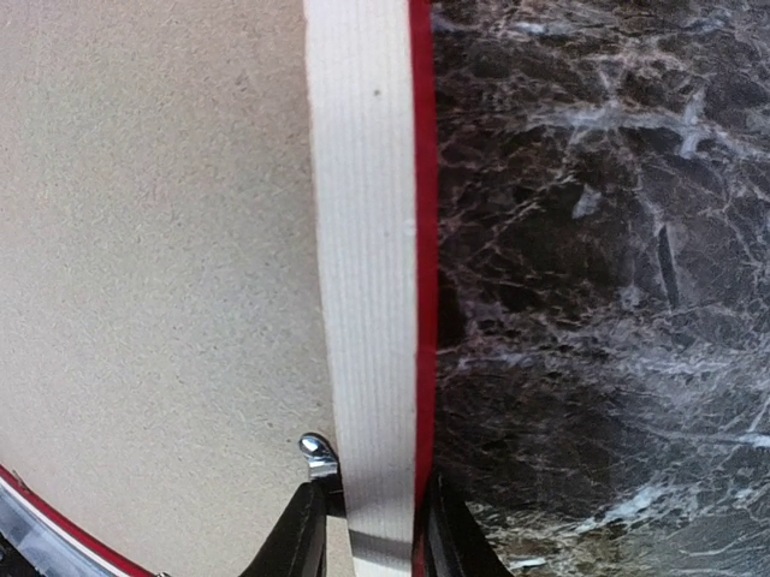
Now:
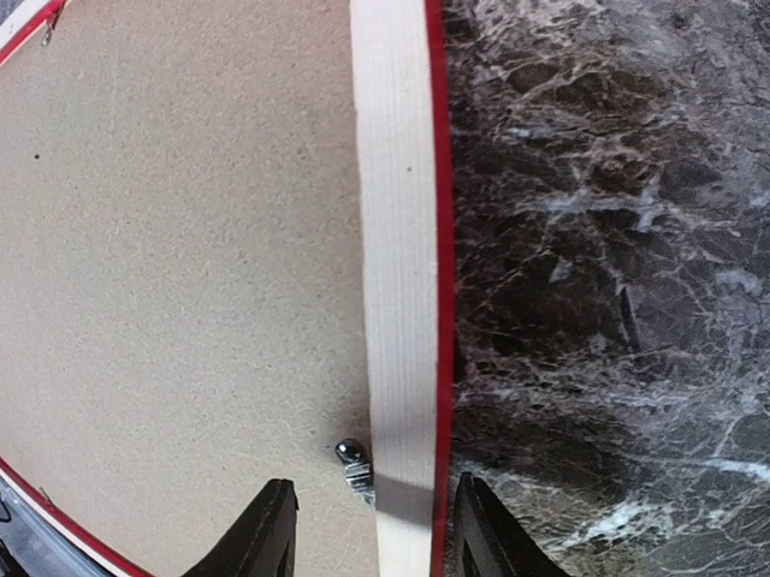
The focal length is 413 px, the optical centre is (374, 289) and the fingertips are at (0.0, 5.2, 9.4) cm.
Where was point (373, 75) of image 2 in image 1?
out of view
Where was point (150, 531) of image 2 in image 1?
[118, 518]
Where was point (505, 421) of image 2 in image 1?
[514, 392]
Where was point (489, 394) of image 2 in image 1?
[494, 360]
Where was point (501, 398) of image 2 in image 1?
[509, 365]
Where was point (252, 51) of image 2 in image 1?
out of view
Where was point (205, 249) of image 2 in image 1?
[135, 210]
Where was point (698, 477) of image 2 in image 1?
[730, 455]
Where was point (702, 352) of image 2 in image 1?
[747, 310]
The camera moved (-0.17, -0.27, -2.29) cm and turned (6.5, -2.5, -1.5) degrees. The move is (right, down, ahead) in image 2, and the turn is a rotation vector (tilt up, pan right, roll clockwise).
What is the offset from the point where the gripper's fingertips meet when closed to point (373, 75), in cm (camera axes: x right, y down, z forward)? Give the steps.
Match in image 1: out of view, so can't triangulate
Depth by eye ≈ 8.7 cm
Right of the camera ≈ 0.0 cm
Down from the camera ≈ -4.9 cm
From the fingertips = (right, down, depth) − fingertips = (0.0, -4.9, 8.7) − (0.0, 5.2, 9.4) = (0.0, -10.1, -0.7) cm
If I closed now, would that point be between the fingertips? no
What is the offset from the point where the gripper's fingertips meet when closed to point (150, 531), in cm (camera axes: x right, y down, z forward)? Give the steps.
Match in image 1: (118, 518)
Lens distortion: too large to triangulate
Depth by eye ≈ 16.7 cm
Right of the camera ≈ -11.6 cm
Down from the camera ≈ 12.6 cm
From the fingertips = (right, down, depth) − fingertips = (-11.6, 12.6, 16.7) − (0.0, 5.2, 9.4) = (-11.6, 7.4, 7.3) cm
If I closed now, would that point be between the fingertips? no
